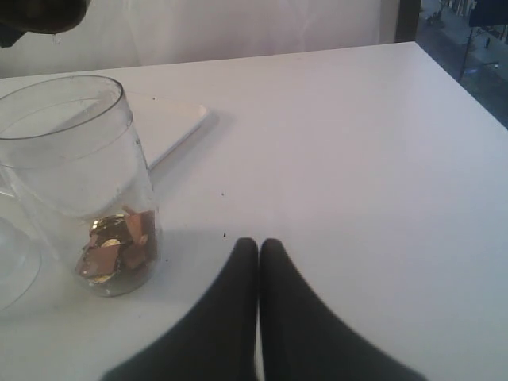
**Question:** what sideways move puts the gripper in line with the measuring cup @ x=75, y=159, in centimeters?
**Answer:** From here, 10 cm left.

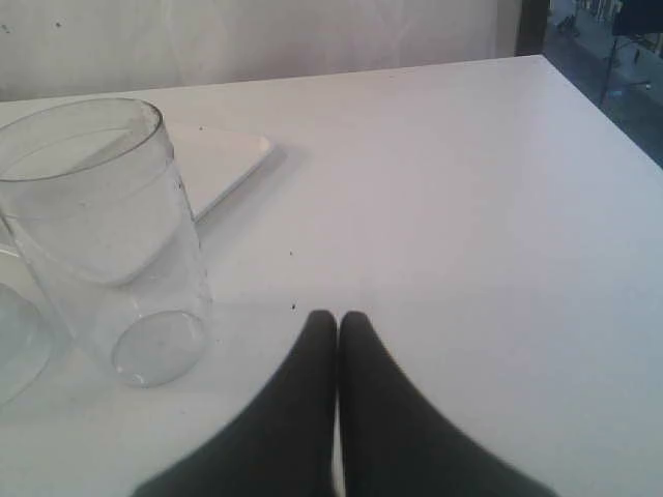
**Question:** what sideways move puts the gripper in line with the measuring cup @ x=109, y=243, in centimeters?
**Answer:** From here, 10 cm left.

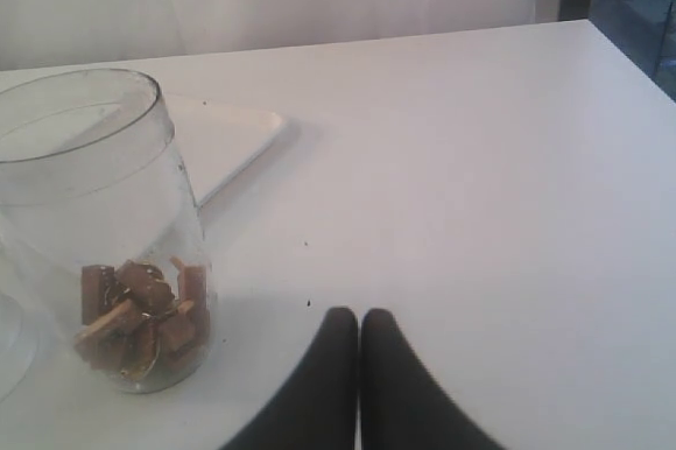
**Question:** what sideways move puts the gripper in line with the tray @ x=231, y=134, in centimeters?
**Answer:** From here, 11 cm left.

